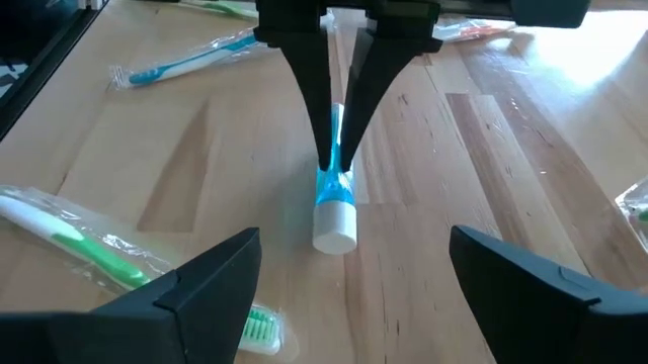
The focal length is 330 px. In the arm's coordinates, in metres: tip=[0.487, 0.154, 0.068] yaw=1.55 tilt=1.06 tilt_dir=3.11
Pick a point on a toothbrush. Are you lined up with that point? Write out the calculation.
Toothbrush: pixel (27, 216)
Spot straight below the gripper: (348, 308)
Gap right in the image: about -0.170 m
Gap up in the image: about 0.039 m
Image right, in the arm's axes = (cos(yaw), sin(yaw)) = (cos(1.55), sin(1.55)) = (0.021, 1.000)
Image up, in the arm's axes = (-sin(yaw), cos(yaw)) = (-1.000, 0.021)
Move = gap right * image right + gap up * image up = -0.170 * (0.021, 1.000) + 0.039 * (-1.000, 0.021) = (-0.043, -0.169) m
Target = tip + move = (0.487, 0.154) + (-0.043, -0.169) = (0.444, -0.015) m
Distance to move = sqrt((-0.043)^2 + (-0.169)^2) = 0.174 m
Lined up (within 0.02 m)? 0.174 >= 0.02, so no
